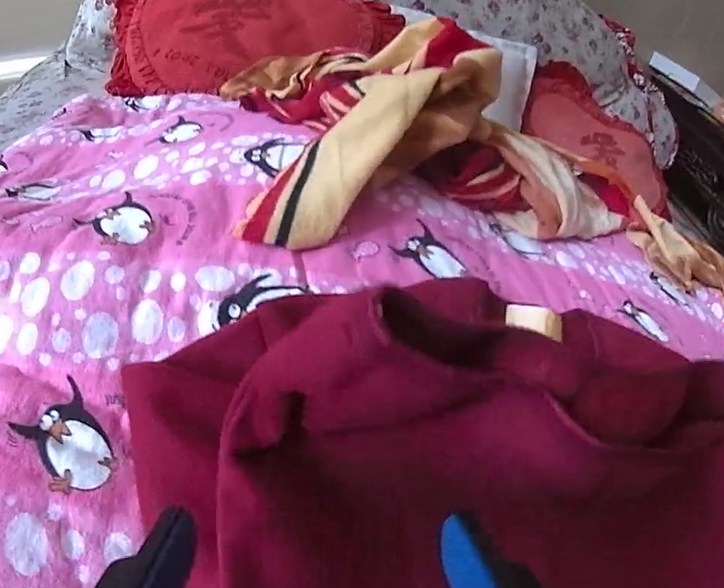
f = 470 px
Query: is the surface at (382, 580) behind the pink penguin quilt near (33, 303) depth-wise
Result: No.
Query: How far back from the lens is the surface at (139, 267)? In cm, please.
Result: 22.1 cm.
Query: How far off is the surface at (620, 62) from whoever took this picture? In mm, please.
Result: 881 mm.
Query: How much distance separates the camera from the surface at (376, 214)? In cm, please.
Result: 29.6 cm.
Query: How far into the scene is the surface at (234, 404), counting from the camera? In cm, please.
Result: 15.8 cm.
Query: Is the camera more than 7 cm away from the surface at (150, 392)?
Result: Yes.
